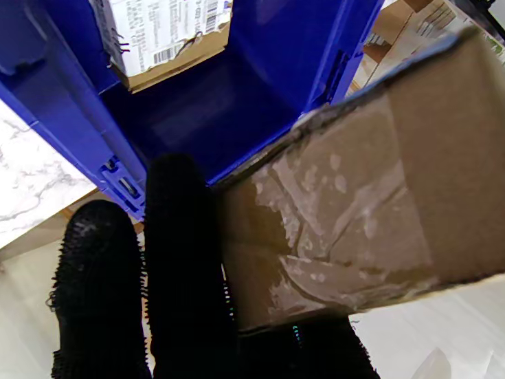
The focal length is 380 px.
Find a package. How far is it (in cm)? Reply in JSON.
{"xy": [161, 14], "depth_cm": 27.7}
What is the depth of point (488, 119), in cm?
6.4
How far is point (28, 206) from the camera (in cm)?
41.7
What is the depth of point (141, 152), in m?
0.342
